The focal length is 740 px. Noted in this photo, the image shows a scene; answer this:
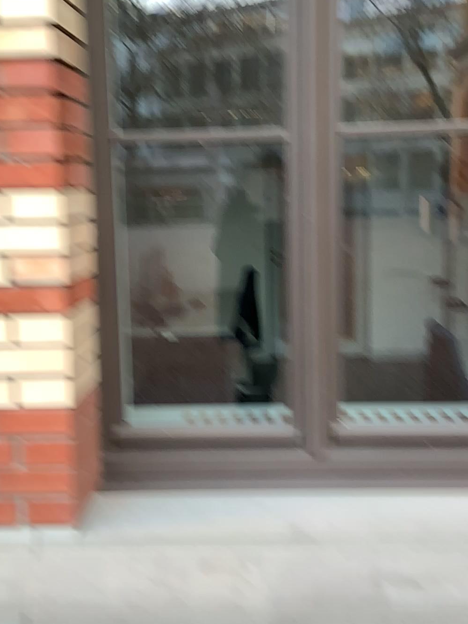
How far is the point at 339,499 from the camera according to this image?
1.82m

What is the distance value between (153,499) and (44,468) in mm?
290

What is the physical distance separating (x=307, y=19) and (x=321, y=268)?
61 cm

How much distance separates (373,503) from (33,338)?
888 millimetres

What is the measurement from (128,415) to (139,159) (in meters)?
0.67

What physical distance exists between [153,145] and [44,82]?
33 cm

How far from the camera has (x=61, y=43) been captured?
1637 mm

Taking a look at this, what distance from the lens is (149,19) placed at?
1.83m

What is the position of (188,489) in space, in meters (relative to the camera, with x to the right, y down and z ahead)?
(-0.11, 0.44, 1.90)

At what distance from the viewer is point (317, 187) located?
1.80 metres

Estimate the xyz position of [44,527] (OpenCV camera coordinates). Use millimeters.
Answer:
(-435, 494, 1752)

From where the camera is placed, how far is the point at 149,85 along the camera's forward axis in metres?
1.85

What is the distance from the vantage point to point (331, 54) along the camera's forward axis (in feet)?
5.81

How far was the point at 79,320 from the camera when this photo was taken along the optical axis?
169 cm

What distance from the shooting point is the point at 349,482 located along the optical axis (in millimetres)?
1895

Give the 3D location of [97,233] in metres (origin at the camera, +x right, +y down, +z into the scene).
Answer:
(-0.31, -0.18, 1.69)

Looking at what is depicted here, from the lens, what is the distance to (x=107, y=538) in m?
1.74

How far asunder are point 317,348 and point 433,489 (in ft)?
1.46
